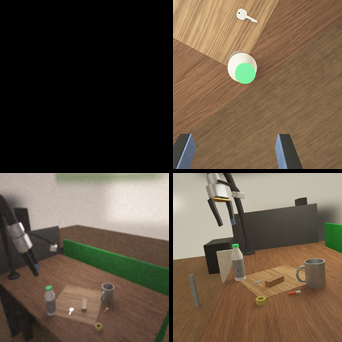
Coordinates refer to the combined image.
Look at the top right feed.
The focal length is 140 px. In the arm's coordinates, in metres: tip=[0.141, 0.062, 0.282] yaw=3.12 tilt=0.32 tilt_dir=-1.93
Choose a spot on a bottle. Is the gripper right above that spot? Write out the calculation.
Bottle: at (243, 68)
Spot straight below the gripper: (232, 78)
Gap right in the picture ~ 0.015 m
Gap up in the picture ~ 0.052 m
Picture right, in the arm's axes = (cos(yaw), sin(yaw)) = (cos(3.12), sin(3.12)) = (-1.000, 0.022)
Picture up, in the arm's axes = (-sin(yaw), cos(yaw)) = (-0.022, -1.000)
Move = gap right * picture right + gap up * picture up = 0.015 * (-1.000, 0.022) + 0.052 * (-0.022, -1.000) = (-0.016, -0.052) m
New position = tip + move = (0.141, 0.062) + (-0.016, -0.052) = (0.125, 0.010) m
Length of the move = sqrt((-0.016)**2 + (-0.052)**2) = 0.054 m
Lined up (within 0.02 m)? 0.054 >= 0.02, so no
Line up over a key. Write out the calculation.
Key: at (244, 15)
Spot straight below the gripper: (232, 78)
Gap right in the picture ~ 0.033 m
Gap up in the picture ~ 0.154 m
Picture right, in the arm's axes = (cos(yaw), sin(yaw)) = (cos(3.12), sin(3.12)) = (-1.000, 0.022)
Picture up, in the arm's axes = (-sin(yaw), cos(yaw)) = (-0.022, -1.000)
Move = gap right * picture right + gap up * picture up = 0.033 * (-1.000, 0.022) + 0.154 * (-0.022, -1.000) = (-0.036, -0.153) m
New position = tip + move = (0.141, 0.062) + (-0.036, -0.153) = (0.105, -0.091) m
Length of the move = sqrt((-0.036)**2 + (-0.153)**2) = 0.157 m
Lined up before the move (within 0.02 m)? 0.157 >= 0.02, so no
